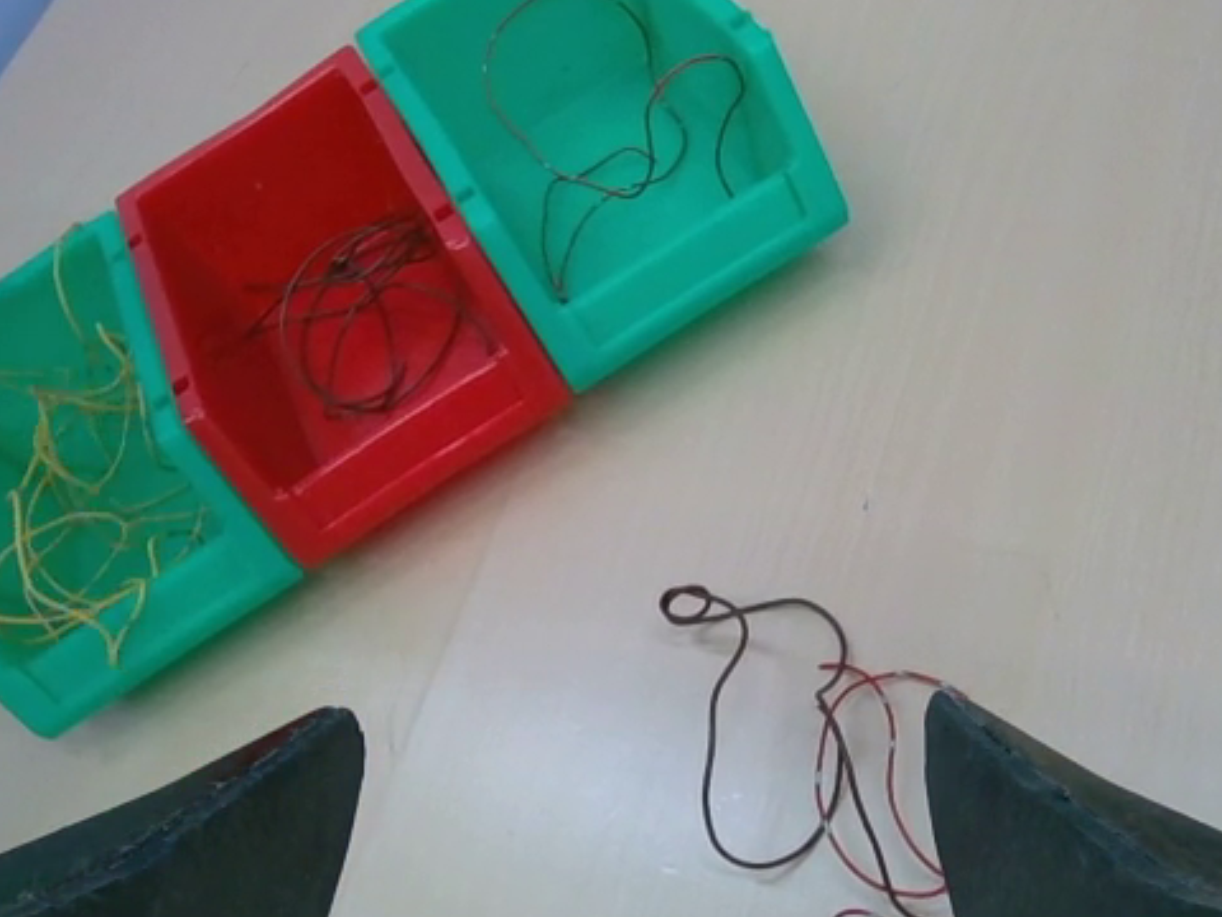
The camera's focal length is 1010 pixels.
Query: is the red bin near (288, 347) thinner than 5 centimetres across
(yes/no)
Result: No.
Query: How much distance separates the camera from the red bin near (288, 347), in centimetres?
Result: Around 45 centimetres.
